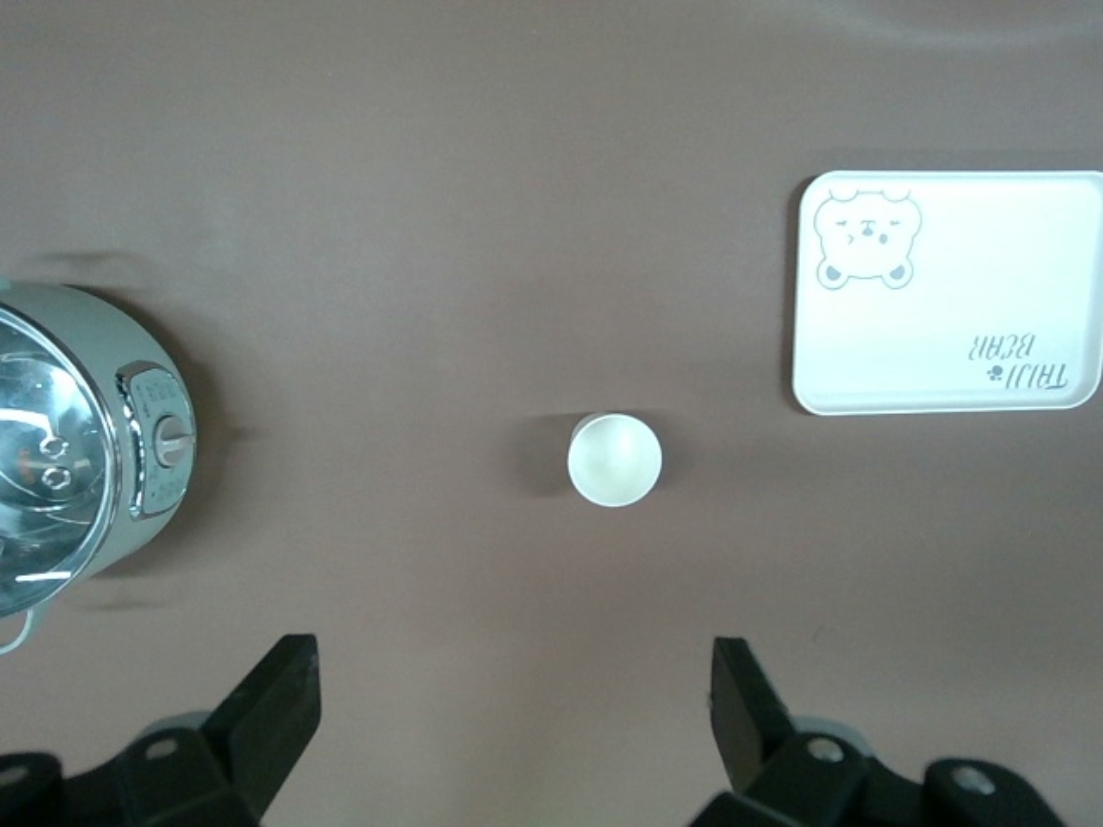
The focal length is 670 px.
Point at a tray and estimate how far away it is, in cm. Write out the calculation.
Position in the image: (947, 293)
Endpoints: (947, 171), (947, 412)
Size in the image = 412 - 171 = 241 px
True size ≈ 22.5 cm
Distance = focal length * true size / size in the image = 670 * 22.5 / 241 = 62.6 cm
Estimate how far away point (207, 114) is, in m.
0.559
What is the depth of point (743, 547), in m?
0.654
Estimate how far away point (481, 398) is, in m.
0.614
